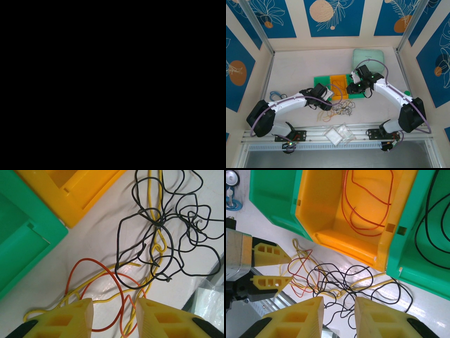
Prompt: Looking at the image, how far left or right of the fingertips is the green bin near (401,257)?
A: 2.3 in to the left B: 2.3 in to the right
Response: B

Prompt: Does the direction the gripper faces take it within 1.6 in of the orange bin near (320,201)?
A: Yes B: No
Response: B

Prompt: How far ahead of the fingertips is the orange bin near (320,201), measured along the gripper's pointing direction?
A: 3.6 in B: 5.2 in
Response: B

